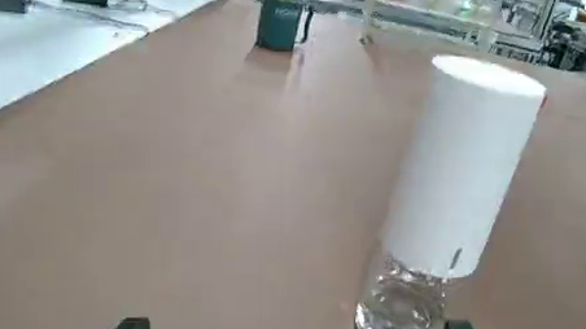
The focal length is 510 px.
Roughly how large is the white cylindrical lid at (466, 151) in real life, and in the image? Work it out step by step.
True size ≈ 12.0 cm
Edges: (430, 273), (492, 65)
Size in pixels = √((492 - 430)² + (273 - 65)²) = 217 px
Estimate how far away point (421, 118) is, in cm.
27.1
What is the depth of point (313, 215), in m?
0.46
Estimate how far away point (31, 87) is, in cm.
59.3
